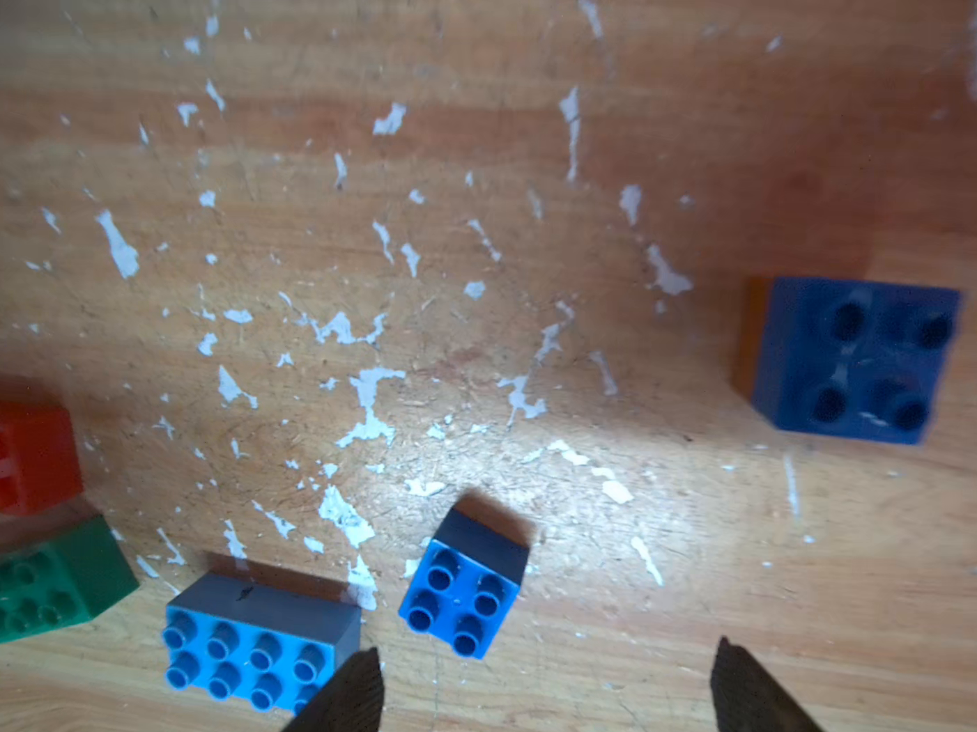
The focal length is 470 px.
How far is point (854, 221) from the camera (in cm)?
12.8
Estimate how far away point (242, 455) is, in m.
0.170
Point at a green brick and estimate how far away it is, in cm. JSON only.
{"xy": [30, 586], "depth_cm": 16.9}
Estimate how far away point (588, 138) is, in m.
0.131
